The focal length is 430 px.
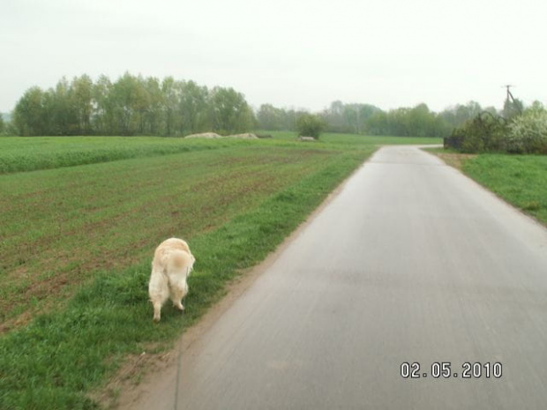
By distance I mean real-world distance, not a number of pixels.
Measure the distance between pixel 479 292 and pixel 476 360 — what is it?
6.15ft

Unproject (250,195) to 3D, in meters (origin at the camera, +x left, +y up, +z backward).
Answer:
(0.77, 0.32, -14.13)

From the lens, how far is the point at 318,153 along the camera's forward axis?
37.5 meters

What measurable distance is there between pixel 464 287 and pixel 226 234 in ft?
14.3

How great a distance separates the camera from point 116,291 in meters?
5.48

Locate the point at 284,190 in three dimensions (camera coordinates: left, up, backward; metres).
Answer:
(-0.36, 0.45, -13.87)

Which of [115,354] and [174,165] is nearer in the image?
[115,354]

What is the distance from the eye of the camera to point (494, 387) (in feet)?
11.5

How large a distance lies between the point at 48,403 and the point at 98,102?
82.4m

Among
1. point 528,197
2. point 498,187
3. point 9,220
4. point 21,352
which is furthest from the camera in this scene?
point 498,187

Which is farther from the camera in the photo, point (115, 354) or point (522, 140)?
point (522, 140)

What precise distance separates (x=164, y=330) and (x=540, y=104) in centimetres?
5328

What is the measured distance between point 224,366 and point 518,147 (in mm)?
38622

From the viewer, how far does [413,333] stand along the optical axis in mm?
4430

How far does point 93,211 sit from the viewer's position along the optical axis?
11.7 m

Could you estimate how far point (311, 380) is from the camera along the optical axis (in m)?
3.58

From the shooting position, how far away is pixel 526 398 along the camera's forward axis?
336cm

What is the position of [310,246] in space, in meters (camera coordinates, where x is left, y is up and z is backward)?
(-0.68, -0.75, -7.81)

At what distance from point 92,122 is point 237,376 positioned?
82.5 m

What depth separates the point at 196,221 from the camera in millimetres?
10188

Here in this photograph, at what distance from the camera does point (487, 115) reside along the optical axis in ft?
127

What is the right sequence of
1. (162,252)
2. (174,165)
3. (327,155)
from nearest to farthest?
1. (162,252)
2. (174,165)
3. (327,155)

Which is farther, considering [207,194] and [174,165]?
[174,165]
